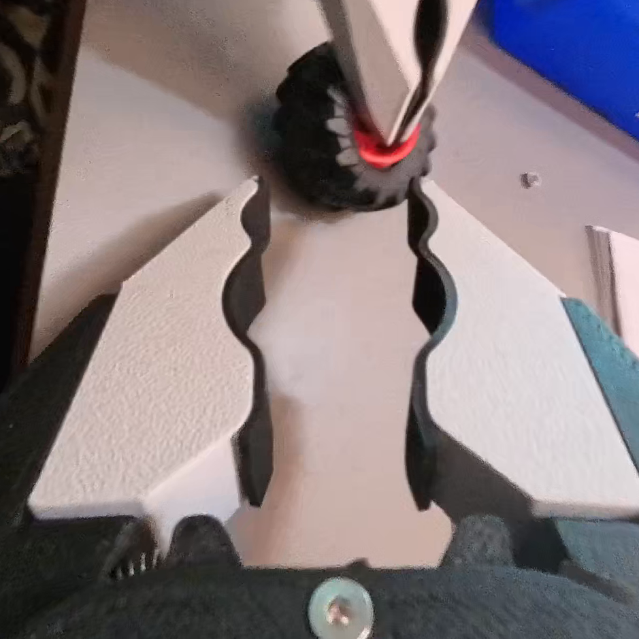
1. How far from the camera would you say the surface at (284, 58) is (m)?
0.180 m
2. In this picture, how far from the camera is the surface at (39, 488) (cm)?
6.9 cm
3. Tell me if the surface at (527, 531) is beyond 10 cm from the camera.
no
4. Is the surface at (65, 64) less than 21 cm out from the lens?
yes
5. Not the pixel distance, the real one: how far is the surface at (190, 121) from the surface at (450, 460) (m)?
0.127 m
